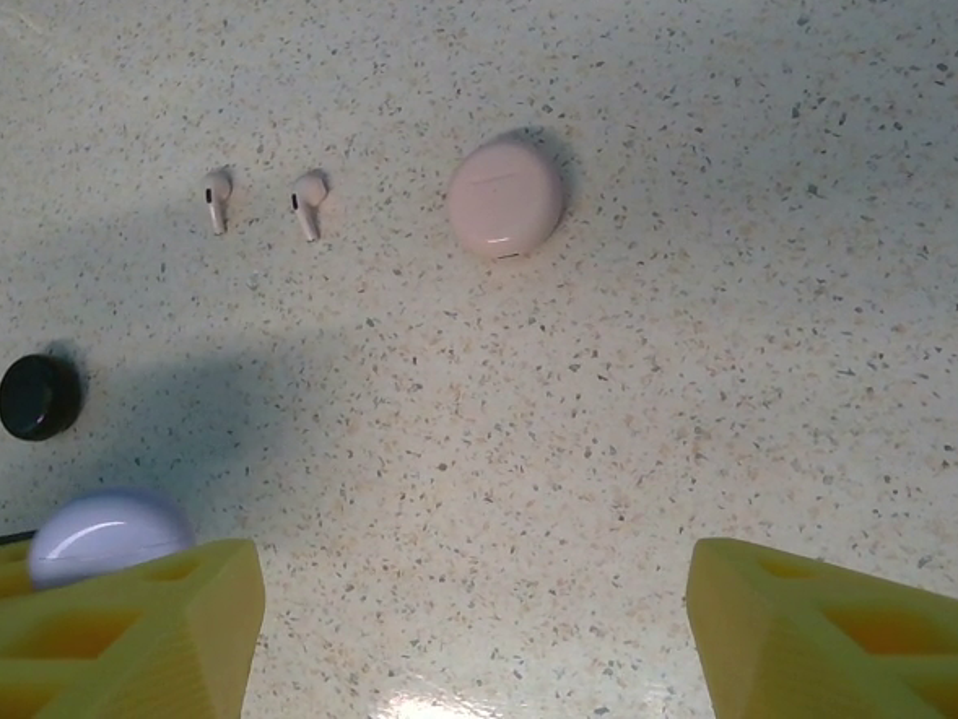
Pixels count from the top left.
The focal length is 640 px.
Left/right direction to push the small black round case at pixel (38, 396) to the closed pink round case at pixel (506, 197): right.
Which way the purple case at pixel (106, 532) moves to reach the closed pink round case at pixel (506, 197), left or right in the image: right.
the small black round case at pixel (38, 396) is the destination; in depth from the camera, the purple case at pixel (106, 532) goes farther
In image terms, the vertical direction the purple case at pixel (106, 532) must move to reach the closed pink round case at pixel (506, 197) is up.
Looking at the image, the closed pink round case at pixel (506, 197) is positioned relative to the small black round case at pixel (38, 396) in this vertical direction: up.
